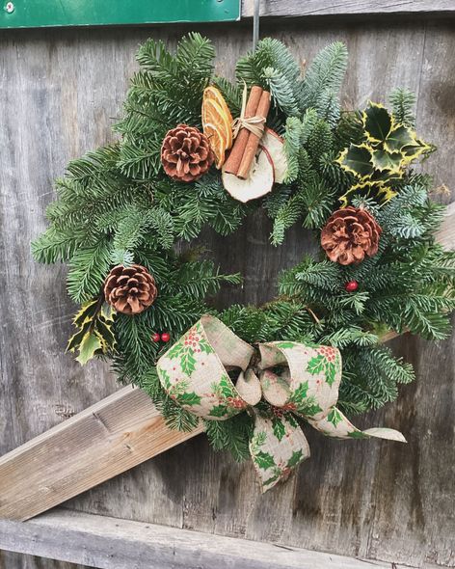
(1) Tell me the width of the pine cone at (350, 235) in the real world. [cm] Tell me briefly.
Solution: The span of the pine cone at (350, 235) from edge to edge is 5.1 cm.
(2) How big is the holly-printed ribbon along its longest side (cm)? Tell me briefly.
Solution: The object referred to as the holly-printed ribbon is roughly 22.9 cm long.
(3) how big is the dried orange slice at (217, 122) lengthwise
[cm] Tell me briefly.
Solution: End to end, the dried orange slice at (217, 122) spans about 7.1 cm.
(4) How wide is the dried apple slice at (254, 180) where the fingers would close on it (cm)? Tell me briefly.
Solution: The dried apple slice at (254, 180) is approximately 4.8 cm in width.
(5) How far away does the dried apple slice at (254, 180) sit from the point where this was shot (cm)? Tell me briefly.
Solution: In camera coordinates, the dried apple slice at (254, 180) has a depth of 68.9 cm.
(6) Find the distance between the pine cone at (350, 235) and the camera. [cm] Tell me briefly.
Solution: The pine cone at (350, 235) appears at a camera distance of 65.3 cm.
